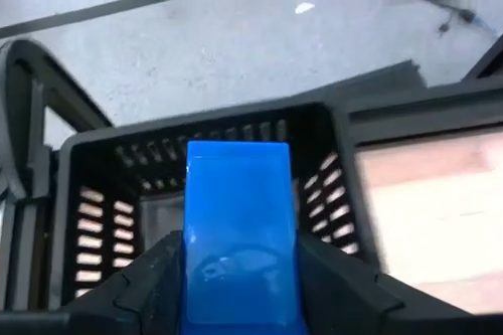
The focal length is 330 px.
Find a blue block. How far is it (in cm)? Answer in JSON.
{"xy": [236, 241], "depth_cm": 9.7}
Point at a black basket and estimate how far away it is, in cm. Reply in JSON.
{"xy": [323, 151], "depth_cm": 12.5}
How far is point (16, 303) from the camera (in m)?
0.151
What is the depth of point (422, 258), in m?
0.144
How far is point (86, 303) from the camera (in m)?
0.060
